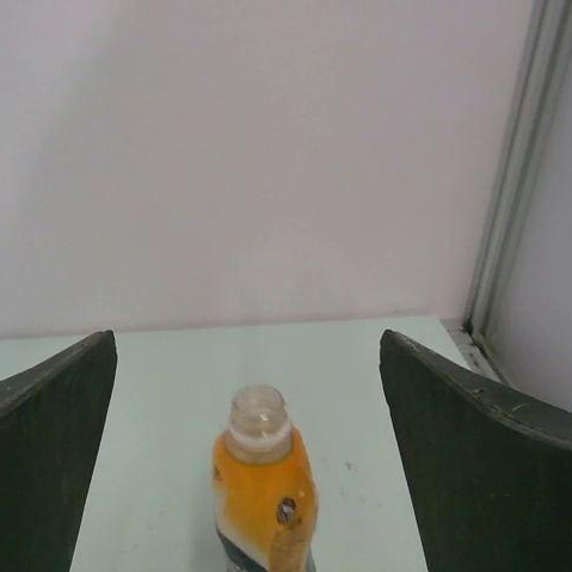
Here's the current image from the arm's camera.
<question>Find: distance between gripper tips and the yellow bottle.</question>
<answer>Around 0.108 metres</answer>
